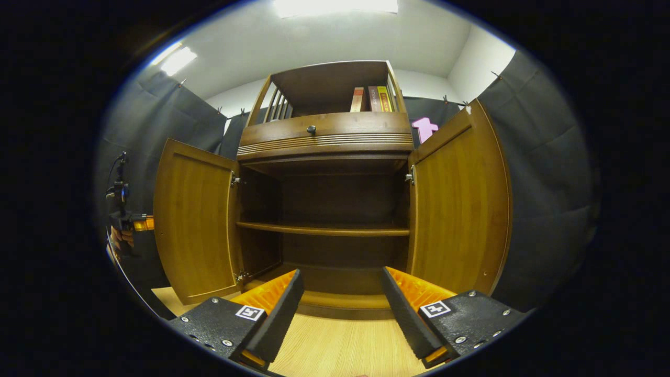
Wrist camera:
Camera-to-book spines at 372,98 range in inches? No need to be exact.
23 inches

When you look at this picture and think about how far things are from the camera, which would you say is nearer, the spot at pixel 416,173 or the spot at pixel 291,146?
the spot at pixel 416,173

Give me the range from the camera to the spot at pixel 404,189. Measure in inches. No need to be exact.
19 inches

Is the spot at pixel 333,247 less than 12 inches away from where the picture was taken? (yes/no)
no

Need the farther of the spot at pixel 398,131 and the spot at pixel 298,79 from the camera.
the spot at pixel 298,79

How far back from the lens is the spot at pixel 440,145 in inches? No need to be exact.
10 inches

